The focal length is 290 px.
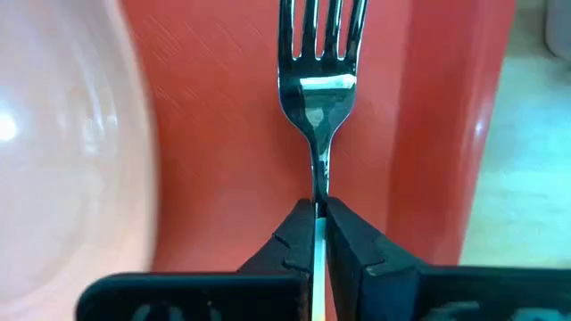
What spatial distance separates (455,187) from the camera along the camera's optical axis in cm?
9.9

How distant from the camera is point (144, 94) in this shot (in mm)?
111

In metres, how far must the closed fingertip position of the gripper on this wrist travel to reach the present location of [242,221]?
0.037

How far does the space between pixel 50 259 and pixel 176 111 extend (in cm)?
8.8

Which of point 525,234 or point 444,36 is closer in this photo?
point 444,36

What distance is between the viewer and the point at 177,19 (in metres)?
0.104

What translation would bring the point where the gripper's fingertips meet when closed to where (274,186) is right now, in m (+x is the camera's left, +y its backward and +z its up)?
(0.018, -0.012, 0.008)

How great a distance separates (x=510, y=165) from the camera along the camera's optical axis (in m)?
0.116

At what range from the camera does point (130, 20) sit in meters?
0.104

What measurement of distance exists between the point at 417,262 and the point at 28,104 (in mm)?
141

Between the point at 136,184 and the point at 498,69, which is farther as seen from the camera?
the point at 136,184

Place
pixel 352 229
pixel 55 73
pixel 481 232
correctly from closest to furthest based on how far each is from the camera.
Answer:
pixel 352 229 → pixel 55 73 → pixel 481 232

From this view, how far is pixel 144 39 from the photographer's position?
10.6 cm

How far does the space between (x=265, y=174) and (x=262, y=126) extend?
0.020 metres

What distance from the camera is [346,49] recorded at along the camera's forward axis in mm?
91

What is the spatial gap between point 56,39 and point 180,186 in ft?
0.222

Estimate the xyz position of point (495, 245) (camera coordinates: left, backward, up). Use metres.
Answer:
(-0.091, -0.127, -0.038)

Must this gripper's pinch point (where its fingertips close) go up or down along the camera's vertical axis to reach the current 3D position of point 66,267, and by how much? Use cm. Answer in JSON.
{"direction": "down", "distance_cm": 2.8}

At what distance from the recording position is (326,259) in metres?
0.089

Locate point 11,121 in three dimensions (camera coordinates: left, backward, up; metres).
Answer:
(0.108, -0.110, 0.015)

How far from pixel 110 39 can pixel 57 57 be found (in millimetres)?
21

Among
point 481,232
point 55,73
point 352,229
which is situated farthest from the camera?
point 481,232

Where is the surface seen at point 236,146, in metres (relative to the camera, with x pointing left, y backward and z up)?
(0.022, -0.117, 0.006)

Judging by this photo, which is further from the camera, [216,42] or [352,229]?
[216,42]

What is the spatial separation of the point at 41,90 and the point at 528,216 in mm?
202

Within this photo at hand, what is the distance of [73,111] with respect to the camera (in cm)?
10.7

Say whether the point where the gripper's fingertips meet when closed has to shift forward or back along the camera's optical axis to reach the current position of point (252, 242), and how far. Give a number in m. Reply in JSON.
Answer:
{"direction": "forward", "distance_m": 0.020}
